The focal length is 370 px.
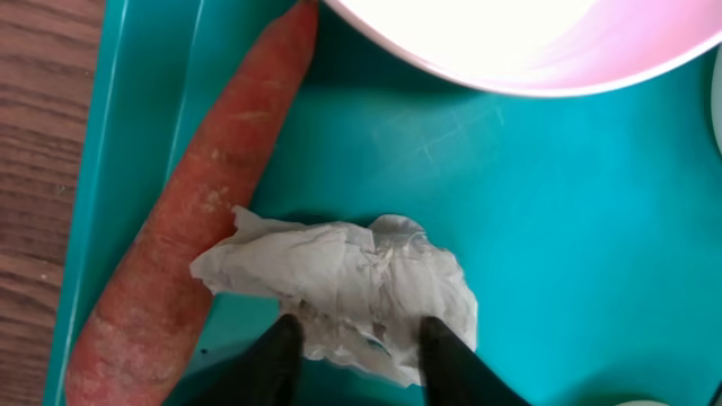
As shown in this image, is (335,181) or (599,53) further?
(335,181)

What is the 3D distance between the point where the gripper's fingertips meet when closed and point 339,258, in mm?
20

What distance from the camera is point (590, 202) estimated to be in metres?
0.126

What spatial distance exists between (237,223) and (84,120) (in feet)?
0.191

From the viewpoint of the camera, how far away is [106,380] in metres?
0.092

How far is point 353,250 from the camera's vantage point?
0.321ft

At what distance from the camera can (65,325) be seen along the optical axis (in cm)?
10.0

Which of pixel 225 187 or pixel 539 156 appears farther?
pixel 539 156

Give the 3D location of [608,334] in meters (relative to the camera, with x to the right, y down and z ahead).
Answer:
(0.094, 0.050, 0.139)

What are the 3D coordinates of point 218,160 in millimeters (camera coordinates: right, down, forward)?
(-36, -11, 92)

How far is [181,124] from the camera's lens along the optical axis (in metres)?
0.107

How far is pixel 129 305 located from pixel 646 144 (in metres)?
0.165

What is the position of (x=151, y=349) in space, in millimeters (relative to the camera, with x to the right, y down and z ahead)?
(-54, 37, 94)

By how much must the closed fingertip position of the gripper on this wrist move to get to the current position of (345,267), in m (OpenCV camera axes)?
(-0.003, -0.017, 0.001)

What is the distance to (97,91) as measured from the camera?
91 millimetres

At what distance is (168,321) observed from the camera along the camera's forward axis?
9.4 centimetres

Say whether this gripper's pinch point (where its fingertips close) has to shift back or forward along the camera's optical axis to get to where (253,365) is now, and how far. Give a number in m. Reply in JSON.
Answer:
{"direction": "back", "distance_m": 0.029}

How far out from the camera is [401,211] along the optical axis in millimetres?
120

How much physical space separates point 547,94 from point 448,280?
0.056 meters

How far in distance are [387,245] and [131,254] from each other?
0.222 feet

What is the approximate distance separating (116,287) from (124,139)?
1.56 inches

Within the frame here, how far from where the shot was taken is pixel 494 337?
134 millimetres

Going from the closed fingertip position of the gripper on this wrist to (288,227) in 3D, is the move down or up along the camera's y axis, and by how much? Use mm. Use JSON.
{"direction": "up", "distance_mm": 27}

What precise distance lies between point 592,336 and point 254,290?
4.99 inches
